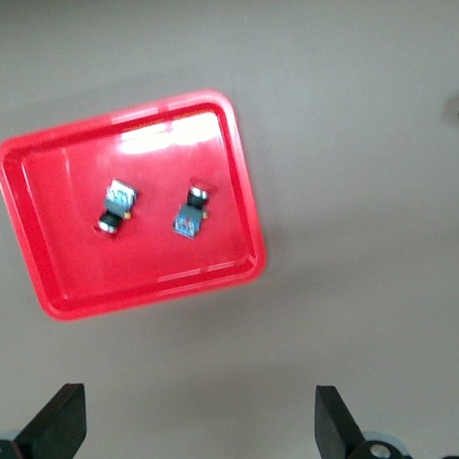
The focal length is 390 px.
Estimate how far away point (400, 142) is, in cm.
53.9
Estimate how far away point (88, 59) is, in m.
0.52
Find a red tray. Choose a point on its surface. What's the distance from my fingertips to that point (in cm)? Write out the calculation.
Where the fingertips would meet: pixel (202, 393), depth: about 16.4 cm
Red tray: pixel (164, 146), depth: about 54.2 cm
Ahead = object depth - fingertip depth = 54.2 - 16.4 = 37.8 cm
Right of the fingertips: about -7.6 cm
Down from the fingertips: about -20.0 cm
Total distance = sqrt(ahead^2 + right^2 + down^2) = sqrt(37.8^2 + (-7.6)^2 + (-20.0)^2) = 43.4 cm
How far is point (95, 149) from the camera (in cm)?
54.3
